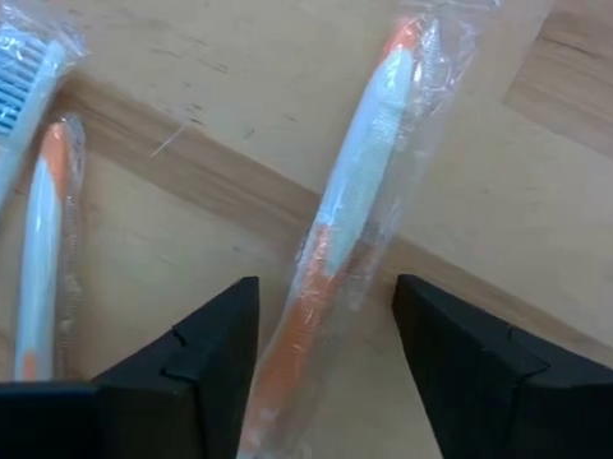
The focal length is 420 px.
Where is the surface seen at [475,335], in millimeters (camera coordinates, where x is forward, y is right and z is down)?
(73, 30, 19)

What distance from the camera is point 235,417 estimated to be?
0.079m

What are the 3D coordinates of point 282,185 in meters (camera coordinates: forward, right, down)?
(0.111, -0.006, -0.012)

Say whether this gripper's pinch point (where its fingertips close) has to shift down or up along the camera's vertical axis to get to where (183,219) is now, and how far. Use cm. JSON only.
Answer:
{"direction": "up", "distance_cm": 2.1}

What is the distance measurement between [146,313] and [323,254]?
0.050m

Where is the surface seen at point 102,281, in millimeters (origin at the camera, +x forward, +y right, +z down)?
(112, -56, 14)

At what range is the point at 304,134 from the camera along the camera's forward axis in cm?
11.1

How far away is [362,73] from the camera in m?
0.111

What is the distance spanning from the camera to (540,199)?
10.8 cm

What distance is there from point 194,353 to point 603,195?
0.349 ft

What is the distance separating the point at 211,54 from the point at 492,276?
0.096 m

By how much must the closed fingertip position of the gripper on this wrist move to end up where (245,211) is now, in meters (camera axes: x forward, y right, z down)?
(0.002, -0.025, -0.023)

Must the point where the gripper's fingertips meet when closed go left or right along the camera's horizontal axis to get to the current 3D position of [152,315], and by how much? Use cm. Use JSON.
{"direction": "left", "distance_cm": 5.0}

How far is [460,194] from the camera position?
10.9 cm

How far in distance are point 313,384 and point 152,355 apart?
5.5 centimetres

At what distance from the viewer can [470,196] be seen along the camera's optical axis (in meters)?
0.109

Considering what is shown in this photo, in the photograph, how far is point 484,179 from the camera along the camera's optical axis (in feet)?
0.357

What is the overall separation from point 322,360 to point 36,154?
97 mm

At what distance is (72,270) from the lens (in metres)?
0.112

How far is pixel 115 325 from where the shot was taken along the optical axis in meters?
0.111

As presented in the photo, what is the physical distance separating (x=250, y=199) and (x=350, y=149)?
29 mm

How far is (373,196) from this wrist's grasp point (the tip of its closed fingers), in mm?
28
